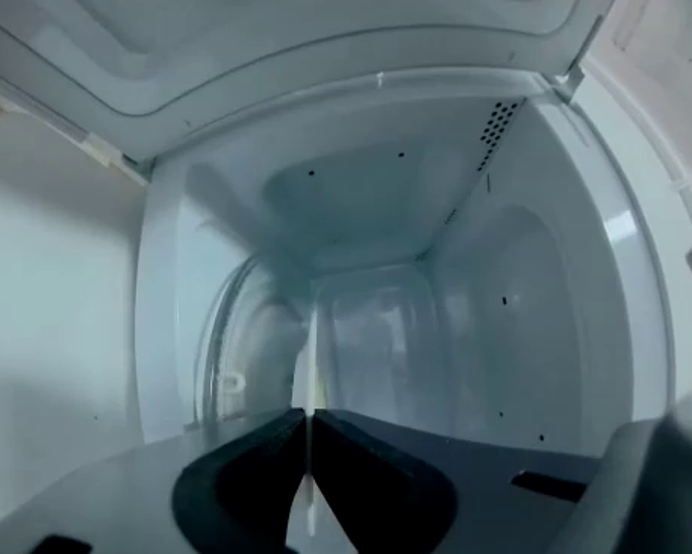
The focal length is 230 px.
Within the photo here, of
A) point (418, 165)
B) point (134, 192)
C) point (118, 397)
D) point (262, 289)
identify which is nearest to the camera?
point (118, 397)

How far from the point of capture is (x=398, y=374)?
0.288 m

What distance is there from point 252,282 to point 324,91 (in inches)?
4.41

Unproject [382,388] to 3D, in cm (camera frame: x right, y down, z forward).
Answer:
(5.2, 14.7, 28.5)

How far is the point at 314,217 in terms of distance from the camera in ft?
0.542

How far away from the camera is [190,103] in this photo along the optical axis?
0.228 feet

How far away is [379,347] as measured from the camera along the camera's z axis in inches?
11.69

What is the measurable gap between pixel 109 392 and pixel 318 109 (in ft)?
0.505

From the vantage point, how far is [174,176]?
0.291 ft

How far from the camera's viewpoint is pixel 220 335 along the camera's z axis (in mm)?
100

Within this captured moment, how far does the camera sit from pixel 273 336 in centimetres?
16.0

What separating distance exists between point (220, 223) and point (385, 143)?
0.096 meters

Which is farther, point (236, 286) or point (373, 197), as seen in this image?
point (373, 197)

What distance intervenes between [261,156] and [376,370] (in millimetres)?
276

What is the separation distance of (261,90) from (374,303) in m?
0.267

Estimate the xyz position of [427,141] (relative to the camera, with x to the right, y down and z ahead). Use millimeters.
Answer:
(44, -71, 112)

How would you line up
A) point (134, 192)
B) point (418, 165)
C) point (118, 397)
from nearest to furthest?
point (118, 397) < point (134, 192) < point (418, 165)

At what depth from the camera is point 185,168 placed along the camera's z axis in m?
0.090

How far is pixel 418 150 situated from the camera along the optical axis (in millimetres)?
118

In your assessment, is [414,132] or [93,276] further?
[414,132]

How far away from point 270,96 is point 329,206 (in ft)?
0.276

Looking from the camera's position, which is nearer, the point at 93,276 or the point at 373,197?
the point at 93,276

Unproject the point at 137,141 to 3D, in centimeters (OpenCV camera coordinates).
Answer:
(-9.4, -6.8, 7.3)
